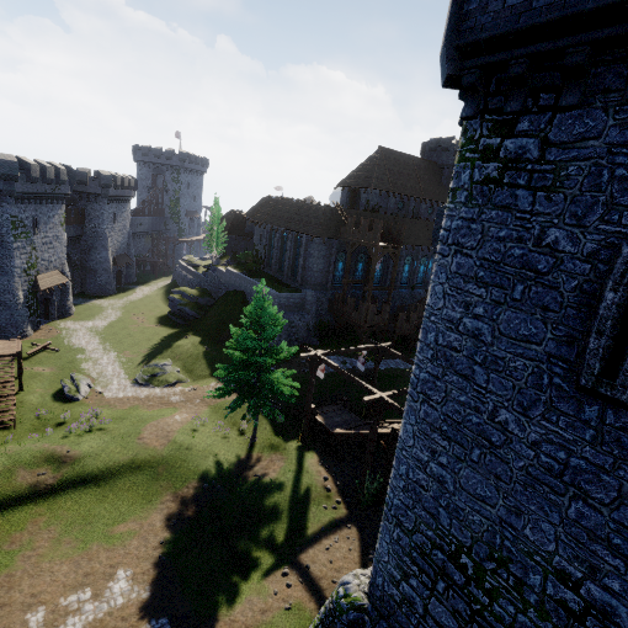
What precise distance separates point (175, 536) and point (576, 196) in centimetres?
2185

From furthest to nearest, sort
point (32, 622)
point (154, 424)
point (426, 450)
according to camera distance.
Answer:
point (154, 424), point (32, 622), point (426, 450)

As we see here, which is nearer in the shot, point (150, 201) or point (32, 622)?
point (32, 622)

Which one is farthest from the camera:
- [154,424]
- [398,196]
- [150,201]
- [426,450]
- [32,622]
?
[150,201]

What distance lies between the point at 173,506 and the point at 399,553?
15446 millimetres

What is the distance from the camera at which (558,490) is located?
22.9 feet

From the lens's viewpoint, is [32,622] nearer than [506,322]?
No

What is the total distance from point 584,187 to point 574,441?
172 inches

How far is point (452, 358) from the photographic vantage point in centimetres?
871

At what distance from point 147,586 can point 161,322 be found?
37681mm

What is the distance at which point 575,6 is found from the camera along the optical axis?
233 inches

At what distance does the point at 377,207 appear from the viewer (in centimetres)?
4855

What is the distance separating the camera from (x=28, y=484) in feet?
70.9

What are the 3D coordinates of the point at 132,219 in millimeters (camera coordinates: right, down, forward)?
(-31465, -16534, 70176)

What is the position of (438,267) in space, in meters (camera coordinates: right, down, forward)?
(2.92, -1.08, 8.98)

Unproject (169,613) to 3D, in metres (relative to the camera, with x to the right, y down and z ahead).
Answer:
(-5.71, 11.92, 16.16)

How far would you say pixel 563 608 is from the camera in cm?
701

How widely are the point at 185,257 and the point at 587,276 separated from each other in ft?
220

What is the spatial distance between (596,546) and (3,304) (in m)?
47.6

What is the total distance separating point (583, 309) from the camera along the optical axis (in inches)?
255

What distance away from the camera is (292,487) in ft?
75.1

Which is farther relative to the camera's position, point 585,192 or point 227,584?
point 227,584

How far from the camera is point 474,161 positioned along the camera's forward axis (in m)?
8.01
